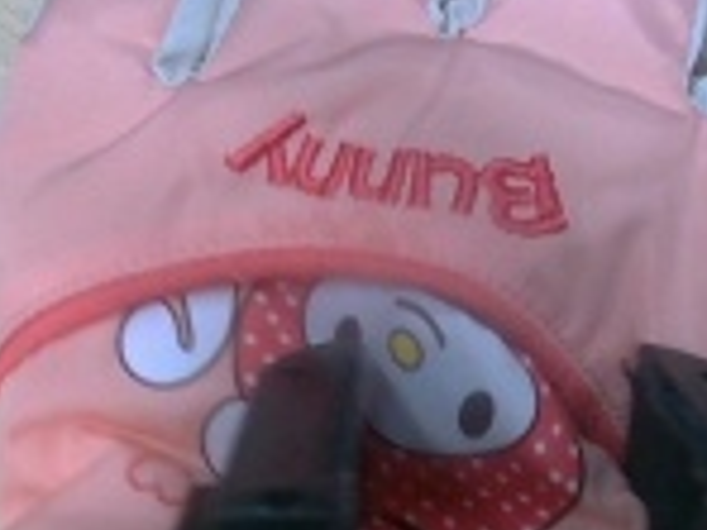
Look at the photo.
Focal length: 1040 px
Please report the distance between the lens and the spot at (93,198). I need it in cm. Roughly is fine.
10 centimetres

Taking depth into account, what's the distance between the spot at (317,222) and the spot at (145,317), in cm? Roughly is fine.
2 centimetres

In this picture, how far from the camera is the spot at (145,317), in cm? Roughly is fine.
10 centimetres

Depth to the spot at (417,408), please. I need it in cm. Roughly is fine.
9 centimetres

So how far away from us is the spot at (599,288) in this picture, in cm? Roughly is fine.
10 centimetres

Tell me how far into the scene the spot at (460,93) sits, measured from the camera. I need it in cm. Roughly is fine.
10 centimetres

Camera-to-spot at (523,370) range, in cm? Roughly is fine.
9 centimetres

Has the spot at (317,222) got more than 20 centimetres of space between it and the camera?
No

